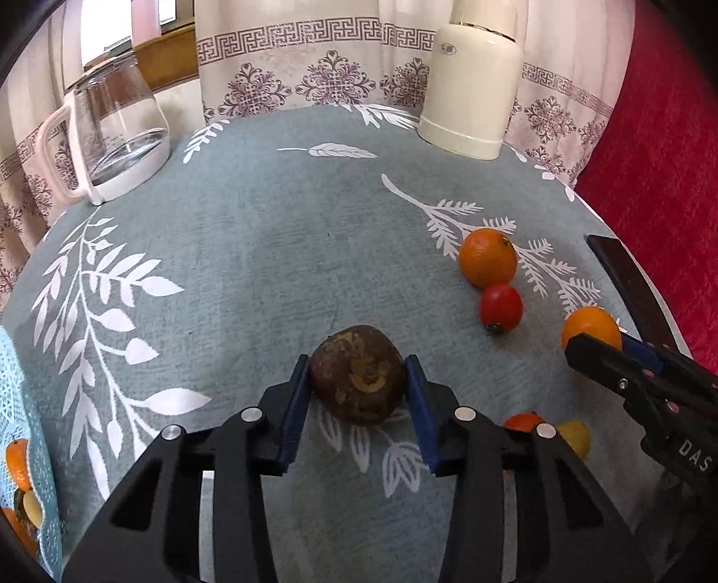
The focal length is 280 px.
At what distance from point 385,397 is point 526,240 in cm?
19.2

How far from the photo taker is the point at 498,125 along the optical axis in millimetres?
280

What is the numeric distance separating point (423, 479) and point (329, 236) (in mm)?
159

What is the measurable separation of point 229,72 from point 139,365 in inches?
18.27

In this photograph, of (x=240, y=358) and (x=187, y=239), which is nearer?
(x=240, y=358)

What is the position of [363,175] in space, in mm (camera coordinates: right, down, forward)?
(7, -111, 242)

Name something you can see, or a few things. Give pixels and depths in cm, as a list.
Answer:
- bench [269,251]: 17.9 cm
- brown fruit [358,373]: 10.3 cm

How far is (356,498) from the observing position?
0.308 ft

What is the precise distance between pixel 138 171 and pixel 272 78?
0.296m

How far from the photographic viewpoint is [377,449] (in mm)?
108

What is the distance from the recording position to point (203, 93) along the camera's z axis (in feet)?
1.061

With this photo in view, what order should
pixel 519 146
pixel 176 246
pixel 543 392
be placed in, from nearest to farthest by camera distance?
1. pixel 543 392
2. pixel 176 246
3. pixel 519 146

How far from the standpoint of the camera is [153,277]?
161mm

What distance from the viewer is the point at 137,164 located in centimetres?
23.8

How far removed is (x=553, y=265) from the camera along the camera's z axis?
189 millimetres

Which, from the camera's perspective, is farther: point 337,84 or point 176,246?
point 337,84

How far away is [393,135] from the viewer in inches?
12.84

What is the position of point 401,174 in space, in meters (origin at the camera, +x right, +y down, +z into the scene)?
(0.044, -0.116, 0.249)
